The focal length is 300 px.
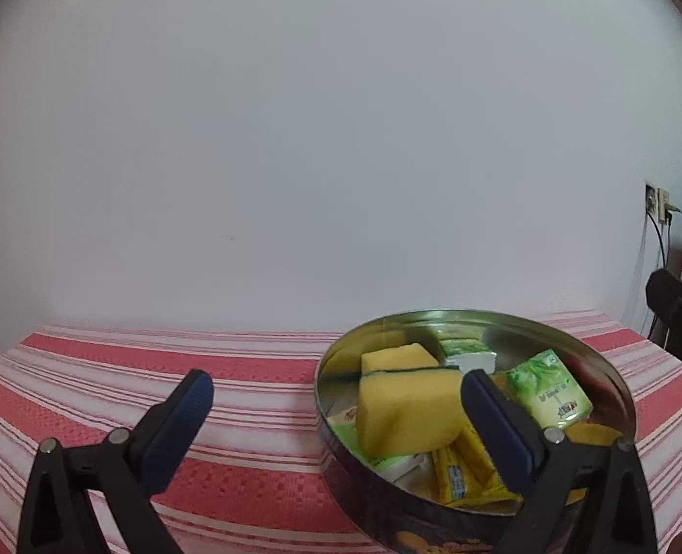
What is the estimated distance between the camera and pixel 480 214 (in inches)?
15.24

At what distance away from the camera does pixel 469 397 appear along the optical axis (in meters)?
0.097

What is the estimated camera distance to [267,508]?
0.468 feet

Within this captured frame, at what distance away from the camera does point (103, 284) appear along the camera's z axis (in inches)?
14.80

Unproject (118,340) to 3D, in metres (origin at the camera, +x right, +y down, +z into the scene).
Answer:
(-0.329, 0.093, 0.346)

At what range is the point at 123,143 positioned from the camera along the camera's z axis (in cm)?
31.9

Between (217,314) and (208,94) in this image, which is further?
(217,314)

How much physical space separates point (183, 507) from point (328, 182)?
36.4cm

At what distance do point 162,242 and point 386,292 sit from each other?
12.78 inches

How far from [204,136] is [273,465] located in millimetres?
375

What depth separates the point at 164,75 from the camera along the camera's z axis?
0.295 meters

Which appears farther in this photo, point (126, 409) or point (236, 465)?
point (126, 409)

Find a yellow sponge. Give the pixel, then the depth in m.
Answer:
(408, 412), 0.147 m

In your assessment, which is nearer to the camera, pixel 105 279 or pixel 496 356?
pixel 496 356

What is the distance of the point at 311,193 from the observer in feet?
1.197

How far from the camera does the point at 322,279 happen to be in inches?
15.71

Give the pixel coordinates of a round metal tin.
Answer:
(471, 529)

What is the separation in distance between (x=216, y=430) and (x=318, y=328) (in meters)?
0.227

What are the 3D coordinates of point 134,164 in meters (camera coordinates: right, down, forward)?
(-0.294, -0.161, 0.330)
